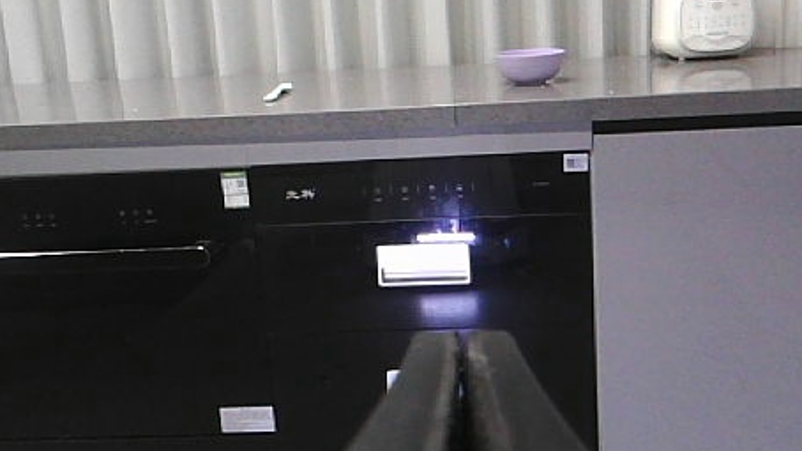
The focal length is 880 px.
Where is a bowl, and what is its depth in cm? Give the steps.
Position in the image: (522, 64)
Edges: (499, 66), (559, 66)
Size in the image = 559 − 499 = 60 px
Physical size ≈ 10.9 cm
Depth = focal length × physical size ÷ size in the image = 880 × 10.9 ÷ 60 = 159.9 cm
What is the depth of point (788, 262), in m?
1.485
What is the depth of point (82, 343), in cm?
160.2
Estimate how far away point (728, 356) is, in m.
1.536
